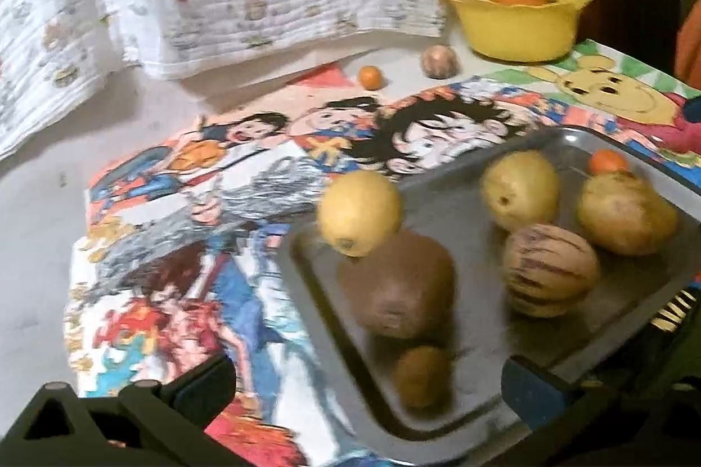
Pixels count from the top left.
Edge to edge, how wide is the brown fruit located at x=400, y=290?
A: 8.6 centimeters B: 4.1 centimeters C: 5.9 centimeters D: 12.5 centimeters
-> C
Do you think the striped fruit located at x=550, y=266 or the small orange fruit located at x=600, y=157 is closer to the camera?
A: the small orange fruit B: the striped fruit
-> B
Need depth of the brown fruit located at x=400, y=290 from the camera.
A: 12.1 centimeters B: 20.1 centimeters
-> B
